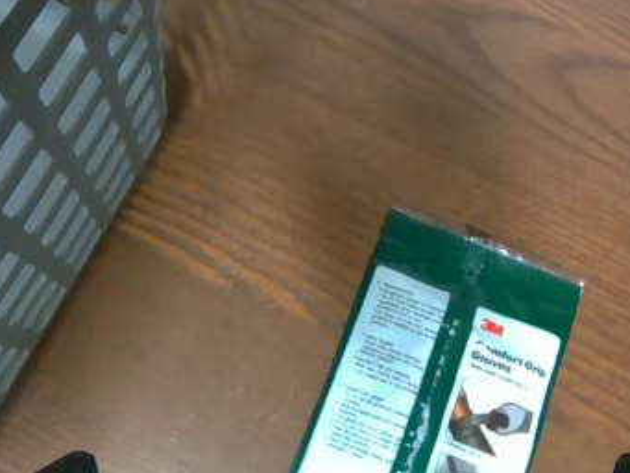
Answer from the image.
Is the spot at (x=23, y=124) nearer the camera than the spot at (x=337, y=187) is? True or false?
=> true
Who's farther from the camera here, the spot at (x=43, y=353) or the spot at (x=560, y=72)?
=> the spot at (x=560, y=72)
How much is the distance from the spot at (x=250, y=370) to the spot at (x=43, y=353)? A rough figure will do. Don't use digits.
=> twelve centimetres
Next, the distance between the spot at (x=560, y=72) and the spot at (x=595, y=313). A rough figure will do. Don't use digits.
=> eighteen centimetres
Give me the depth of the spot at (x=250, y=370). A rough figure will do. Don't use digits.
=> thirty-seven centimetres
